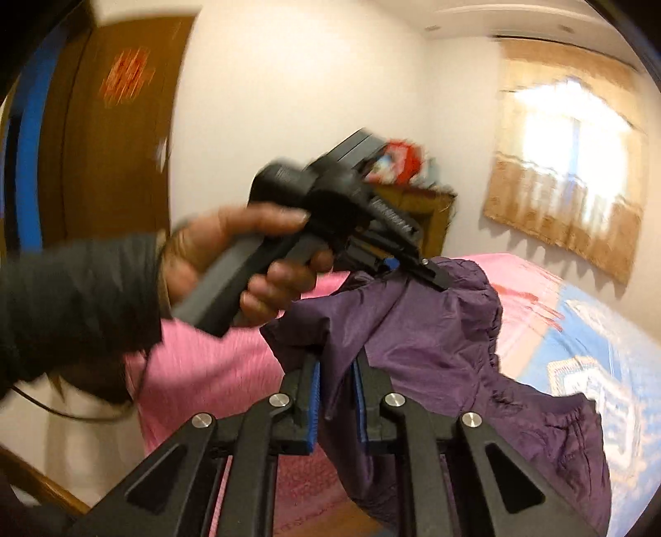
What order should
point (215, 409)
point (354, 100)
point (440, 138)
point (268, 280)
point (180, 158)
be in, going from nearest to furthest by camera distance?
point (268, 280) → point (215, 409) → point (180, 158) → point (354, 100) → point (440, 138)

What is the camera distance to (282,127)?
1413 millimetres

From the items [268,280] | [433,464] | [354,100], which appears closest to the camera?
[433,464]

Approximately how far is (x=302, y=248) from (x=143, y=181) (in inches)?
52.26

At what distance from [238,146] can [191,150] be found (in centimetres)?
29.6

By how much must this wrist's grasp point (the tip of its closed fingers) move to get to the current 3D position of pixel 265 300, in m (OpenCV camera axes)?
(-0.046, -0.026, 0.043)

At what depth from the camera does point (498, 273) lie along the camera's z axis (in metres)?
0.725

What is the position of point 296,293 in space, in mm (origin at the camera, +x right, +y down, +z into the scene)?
(-25, 7, 181)

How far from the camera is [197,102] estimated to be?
104.3cm

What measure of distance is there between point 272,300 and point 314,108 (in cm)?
177.1

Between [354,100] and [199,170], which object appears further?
[354,100]

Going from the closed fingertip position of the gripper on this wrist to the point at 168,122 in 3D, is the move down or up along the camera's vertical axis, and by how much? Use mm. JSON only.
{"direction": "up", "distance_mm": 867}

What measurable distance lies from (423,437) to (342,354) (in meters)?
0.055

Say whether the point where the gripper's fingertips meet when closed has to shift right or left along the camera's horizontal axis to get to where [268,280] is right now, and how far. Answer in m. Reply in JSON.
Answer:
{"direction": "left", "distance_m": 0.044}

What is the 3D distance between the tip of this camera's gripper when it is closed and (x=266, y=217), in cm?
10.2

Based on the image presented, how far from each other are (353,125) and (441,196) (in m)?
0.928

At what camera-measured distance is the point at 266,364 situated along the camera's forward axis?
1.036 feet

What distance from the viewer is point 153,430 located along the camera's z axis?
206mm

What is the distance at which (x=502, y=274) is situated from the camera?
0.733 m

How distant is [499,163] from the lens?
1.547m

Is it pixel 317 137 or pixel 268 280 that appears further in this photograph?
pixel 317 137

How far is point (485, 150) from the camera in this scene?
1.646 m

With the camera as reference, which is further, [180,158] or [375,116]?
[375,116]

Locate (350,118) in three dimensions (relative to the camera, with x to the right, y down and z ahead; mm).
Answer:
(144, -1247, 1638)

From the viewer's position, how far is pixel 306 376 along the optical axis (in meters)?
0.099

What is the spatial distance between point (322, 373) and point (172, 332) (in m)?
0.336

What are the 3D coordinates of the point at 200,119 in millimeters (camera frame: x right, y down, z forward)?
(-761, -951, 1112)
